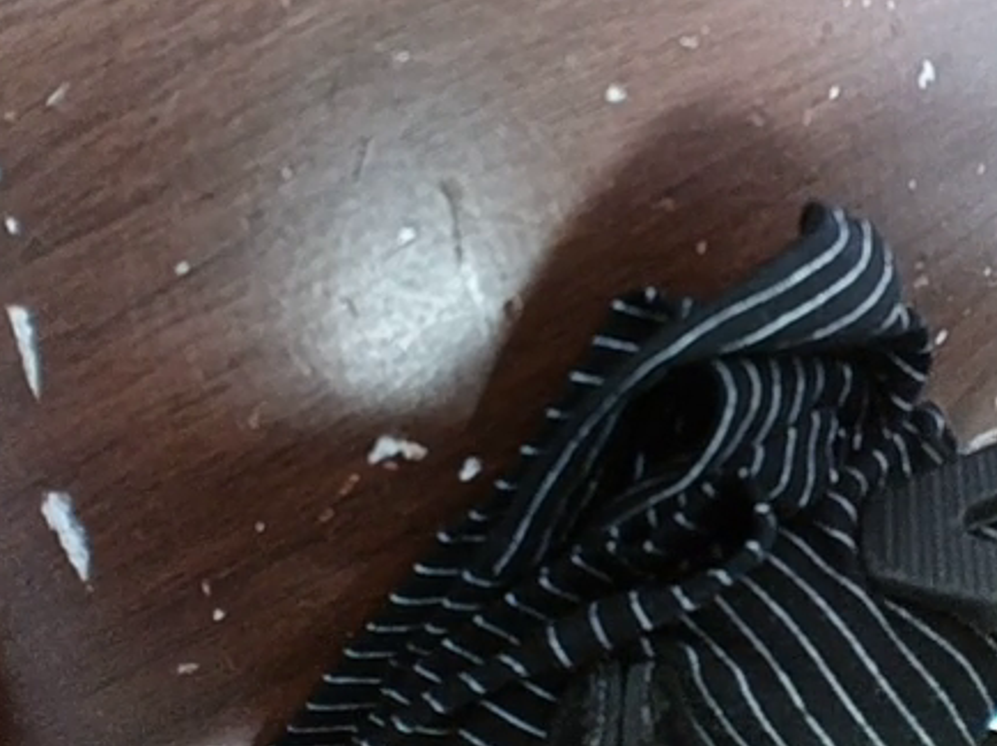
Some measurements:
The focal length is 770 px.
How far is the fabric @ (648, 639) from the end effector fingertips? 1.0 cm
